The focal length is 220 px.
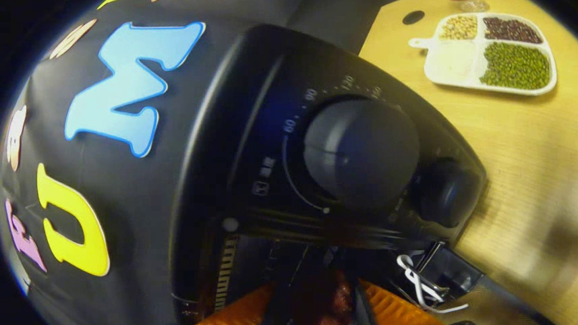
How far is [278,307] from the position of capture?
0.10 m

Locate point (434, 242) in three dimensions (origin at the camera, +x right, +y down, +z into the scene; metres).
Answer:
(0.094, 0.056, 0.108)

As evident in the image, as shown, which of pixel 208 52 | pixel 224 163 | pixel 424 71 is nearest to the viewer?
pixel 224 163

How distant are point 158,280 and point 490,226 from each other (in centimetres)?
63.5

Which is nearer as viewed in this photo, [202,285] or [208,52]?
[202,285]

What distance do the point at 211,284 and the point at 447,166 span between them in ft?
0.40

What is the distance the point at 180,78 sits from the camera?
0.37 m

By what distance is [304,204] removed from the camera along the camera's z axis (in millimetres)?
69

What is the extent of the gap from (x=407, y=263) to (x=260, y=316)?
0.09 m

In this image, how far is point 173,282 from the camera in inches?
2.45

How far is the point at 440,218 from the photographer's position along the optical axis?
0.08m

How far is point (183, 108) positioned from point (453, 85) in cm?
42.8

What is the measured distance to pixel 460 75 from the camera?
0.14 metres

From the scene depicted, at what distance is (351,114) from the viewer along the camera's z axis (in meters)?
0.06

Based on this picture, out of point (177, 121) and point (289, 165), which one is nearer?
point (289, 165)

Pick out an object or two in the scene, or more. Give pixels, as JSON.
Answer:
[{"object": "white string", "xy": [417, 283]}, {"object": "wooden table", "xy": [529, 148]}]

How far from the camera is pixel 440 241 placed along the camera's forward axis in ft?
0.36

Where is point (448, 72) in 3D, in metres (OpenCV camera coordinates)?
(0.155, -0.115, 0.159)
